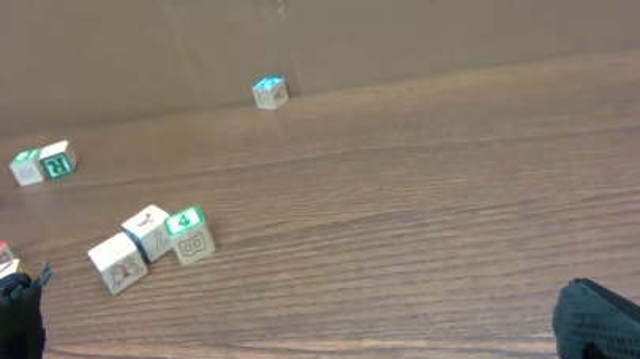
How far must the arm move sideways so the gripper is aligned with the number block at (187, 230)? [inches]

Left by 3.8 in

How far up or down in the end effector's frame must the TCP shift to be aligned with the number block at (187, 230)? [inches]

Down by 6.8 in

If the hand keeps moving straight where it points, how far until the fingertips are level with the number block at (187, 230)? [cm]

About 25.0 cm

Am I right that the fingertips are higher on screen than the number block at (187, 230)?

No

